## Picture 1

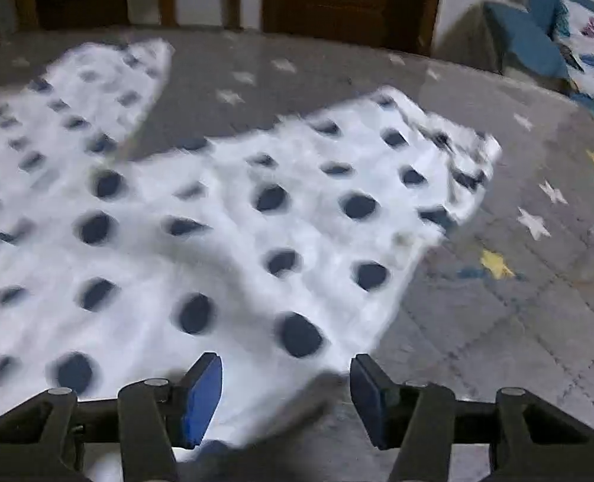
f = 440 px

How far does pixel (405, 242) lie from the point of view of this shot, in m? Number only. 0.235
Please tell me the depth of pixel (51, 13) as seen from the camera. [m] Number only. 2.184
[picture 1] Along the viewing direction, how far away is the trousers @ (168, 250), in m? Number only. 0.218
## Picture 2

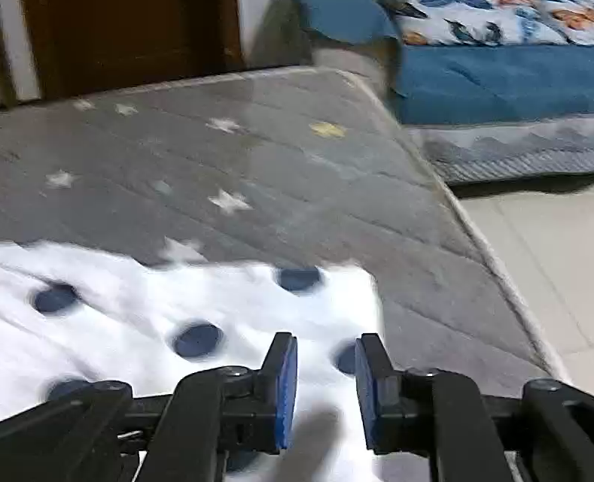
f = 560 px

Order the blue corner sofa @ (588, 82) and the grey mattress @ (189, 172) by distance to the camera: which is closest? grey mattress
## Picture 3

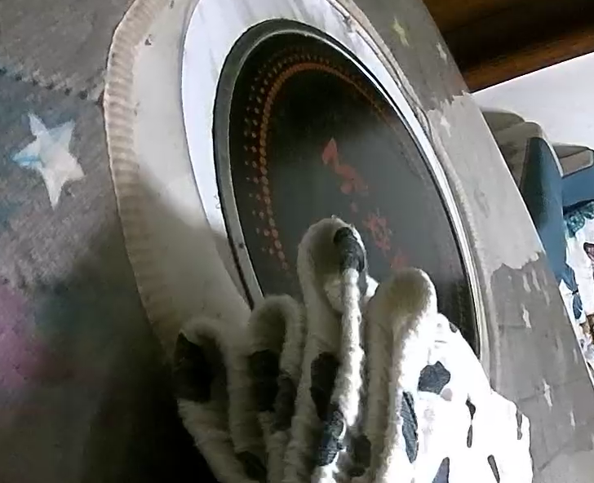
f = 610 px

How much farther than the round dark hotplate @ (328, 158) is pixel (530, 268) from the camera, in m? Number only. 0.278
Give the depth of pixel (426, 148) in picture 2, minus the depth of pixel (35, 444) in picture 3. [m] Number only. 1.267
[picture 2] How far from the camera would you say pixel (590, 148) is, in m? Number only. 1.414
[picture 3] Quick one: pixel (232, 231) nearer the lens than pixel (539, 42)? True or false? True
